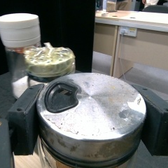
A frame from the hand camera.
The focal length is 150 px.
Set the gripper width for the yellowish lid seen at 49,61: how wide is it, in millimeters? About 32 mm
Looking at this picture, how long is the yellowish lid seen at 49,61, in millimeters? About 52 mm
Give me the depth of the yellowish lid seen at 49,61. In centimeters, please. About 15.3 cm
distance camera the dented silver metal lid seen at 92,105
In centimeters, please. About 7.7 cm
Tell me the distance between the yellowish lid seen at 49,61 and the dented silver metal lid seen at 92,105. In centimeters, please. About 8.9 cm
